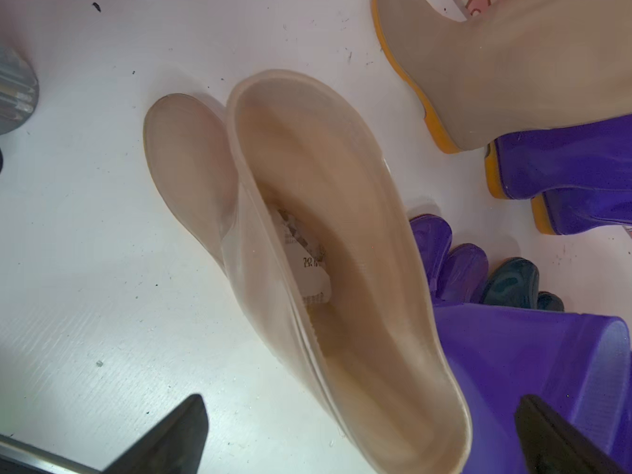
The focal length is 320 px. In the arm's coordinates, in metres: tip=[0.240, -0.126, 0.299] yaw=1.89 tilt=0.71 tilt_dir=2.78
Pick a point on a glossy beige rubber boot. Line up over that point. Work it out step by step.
Glossy beige rubber boot: pixel (586, 47)
Going straight down, the gripper lands at: (236, 299)
Offset right in the picture ≈ 0.271 m
Offset up in the picture ≈ 0.221 m
Picture right, in the arm's axes = (cos(yaw), sin(yaw)) = (cos(1.89), sin(1.89)) = (-0.314, 0.949)
Picture up, in the arm's axes = (-sin(yaw), cos(yaw)) = (-0.949, -0.314)
Move = offset right × picture right + offset up × picture up = 0.271 × (-0.314, 0.949) + 0.221 × (-0.949, -0.314) = (-0.295, 0.188) m
Target = tip + move = (0.240, -0.126) + (-0.295, 0.188) = (-0.055, 0.062) m
Length of the move = √((-0.295)² + 0.188²) = 0.350 m
Lined up before moving (within 0.02 m)? 0.350 ≥ 0.02, so no
